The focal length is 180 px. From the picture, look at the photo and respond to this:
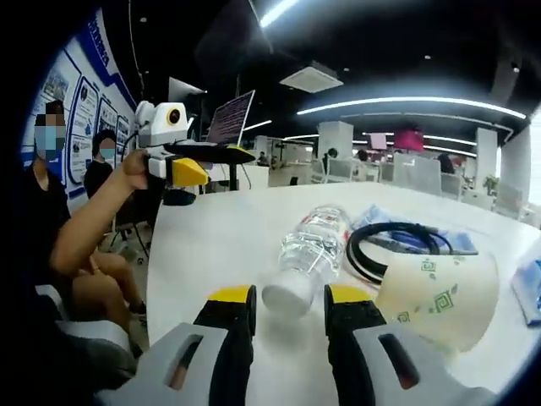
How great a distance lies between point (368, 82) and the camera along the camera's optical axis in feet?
6.83

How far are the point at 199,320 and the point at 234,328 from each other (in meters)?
0.02

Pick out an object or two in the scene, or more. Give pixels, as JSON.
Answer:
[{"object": "bottle", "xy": [308, 254]}, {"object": "paper cup", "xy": [435, 292]}]

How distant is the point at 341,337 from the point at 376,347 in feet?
0.06

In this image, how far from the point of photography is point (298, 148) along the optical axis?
5.05 metres

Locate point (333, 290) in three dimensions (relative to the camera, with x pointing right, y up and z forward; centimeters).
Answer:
(2.7, -5.1, 9.7)

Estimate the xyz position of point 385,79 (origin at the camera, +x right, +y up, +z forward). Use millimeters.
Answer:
(1418, 1859, 1879)

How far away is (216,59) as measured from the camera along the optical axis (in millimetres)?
1943

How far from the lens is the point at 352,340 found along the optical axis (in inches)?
2.08

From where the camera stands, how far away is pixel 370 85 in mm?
2147

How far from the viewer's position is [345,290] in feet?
0.31

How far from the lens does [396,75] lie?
5.541 ft

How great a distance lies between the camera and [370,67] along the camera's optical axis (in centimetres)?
173.5
